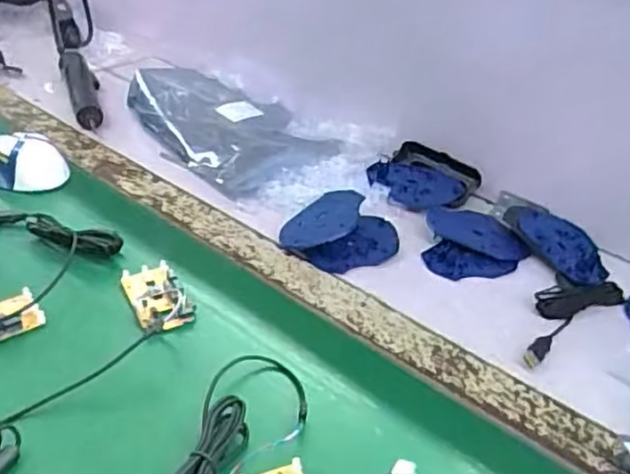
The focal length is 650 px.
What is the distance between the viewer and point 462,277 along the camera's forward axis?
2.153 ft

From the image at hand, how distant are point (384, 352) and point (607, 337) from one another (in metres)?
0.21

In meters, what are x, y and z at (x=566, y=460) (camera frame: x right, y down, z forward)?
(0.184, 0.163, 0.477)

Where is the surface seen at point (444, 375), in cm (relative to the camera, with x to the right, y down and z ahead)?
(10.7, 11.4, 53.7)

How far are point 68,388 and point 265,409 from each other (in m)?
0.15

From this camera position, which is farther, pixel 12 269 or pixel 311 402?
pixel 12 269

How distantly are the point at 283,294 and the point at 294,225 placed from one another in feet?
0.34

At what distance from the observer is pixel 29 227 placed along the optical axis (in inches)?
26.04

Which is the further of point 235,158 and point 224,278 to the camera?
point 235,158

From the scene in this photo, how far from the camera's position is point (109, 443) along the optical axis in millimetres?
471

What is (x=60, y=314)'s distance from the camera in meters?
0.58

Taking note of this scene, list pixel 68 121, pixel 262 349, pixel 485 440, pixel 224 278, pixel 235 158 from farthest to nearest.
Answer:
pixel 68 121 > pixel 235 158 > pixel 224 278 > pixel 262 349 > pixel 485 440

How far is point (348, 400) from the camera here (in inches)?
20.10

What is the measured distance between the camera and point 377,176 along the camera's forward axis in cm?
78.0

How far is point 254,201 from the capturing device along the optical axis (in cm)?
73.0

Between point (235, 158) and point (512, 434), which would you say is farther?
point (235, 158)

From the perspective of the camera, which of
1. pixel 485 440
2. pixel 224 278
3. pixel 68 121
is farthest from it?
pixel 68 121

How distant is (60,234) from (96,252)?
4.7 cm

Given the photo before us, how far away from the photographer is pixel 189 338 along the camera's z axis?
55.7 centimetres

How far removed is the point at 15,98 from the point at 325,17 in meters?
0.50

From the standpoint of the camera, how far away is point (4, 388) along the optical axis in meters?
0.49

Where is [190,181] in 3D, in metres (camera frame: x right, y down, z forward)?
(-0.148, -0.066, 0.773)

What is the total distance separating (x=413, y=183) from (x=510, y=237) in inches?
5.28
